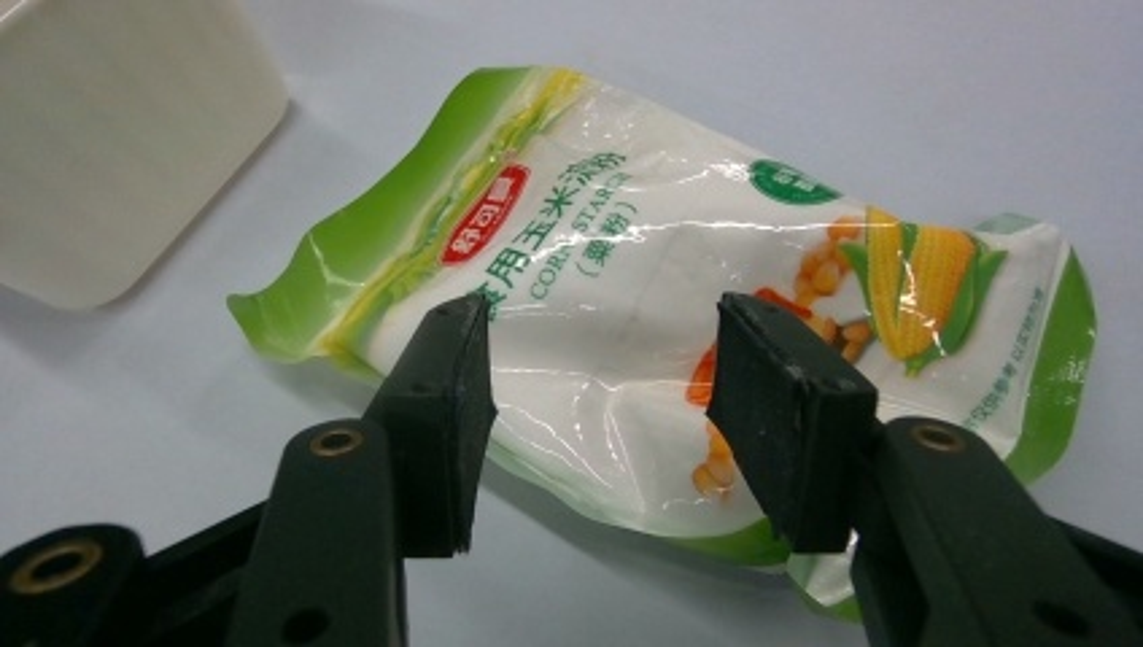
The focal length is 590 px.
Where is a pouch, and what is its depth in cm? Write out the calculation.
Pixel: (645, 284)
Edges: (592, 519), (737, 144)
Size in pixels = sqrt((737 - 592)^2 + (519 - 144)^2) = 402 px
Real size ≈ 10.8 cm
Depth = focal length * real size / size in pixels = 590 * 10.8 / 402 = 15.9 cm
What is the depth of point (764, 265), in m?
0.144
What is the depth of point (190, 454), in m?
0.190
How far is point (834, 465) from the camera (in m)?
0.072
